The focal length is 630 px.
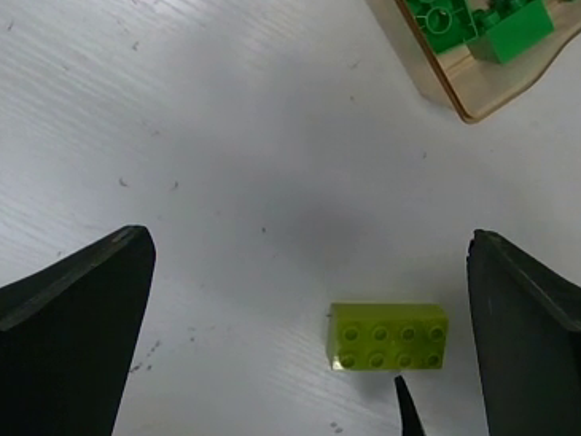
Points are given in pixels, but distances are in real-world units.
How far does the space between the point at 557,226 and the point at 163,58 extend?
0.239 meters

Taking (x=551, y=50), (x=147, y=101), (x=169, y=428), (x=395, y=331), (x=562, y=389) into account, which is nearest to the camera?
(x=562, y=389)

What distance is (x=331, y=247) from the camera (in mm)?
344

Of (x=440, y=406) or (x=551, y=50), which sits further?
(x=440, y=406)

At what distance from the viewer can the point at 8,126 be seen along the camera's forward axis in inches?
12.05

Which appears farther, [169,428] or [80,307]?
[169,428]

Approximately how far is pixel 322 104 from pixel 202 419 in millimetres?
190

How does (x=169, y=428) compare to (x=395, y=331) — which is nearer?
(x=395, y=331)

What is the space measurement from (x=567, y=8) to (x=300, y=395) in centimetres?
25.6

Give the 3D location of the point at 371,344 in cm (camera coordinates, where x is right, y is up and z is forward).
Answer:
(4.4, -6.8, 34.1)

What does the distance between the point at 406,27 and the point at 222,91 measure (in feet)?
0.327

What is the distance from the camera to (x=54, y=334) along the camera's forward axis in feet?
0.343

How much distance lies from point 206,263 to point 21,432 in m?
0.243

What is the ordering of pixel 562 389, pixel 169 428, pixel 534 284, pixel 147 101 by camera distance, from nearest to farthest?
pixel 562 389, pixel 534 284, pixel 147 101, pixel 169 428

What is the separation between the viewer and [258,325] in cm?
35.3

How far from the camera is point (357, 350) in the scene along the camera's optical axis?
0.341 metres

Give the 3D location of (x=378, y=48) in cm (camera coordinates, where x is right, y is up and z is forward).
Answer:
(4.5, 8.7, 31.4)

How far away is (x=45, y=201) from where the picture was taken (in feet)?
1.046

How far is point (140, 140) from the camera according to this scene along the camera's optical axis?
12.40 inches

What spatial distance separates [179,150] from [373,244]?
116 mm

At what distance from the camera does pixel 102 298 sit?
0.403 feet

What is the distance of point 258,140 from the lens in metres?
0.322

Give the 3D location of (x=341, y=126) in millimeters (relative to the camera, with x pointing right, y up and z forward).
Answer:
(27, 48, 324)
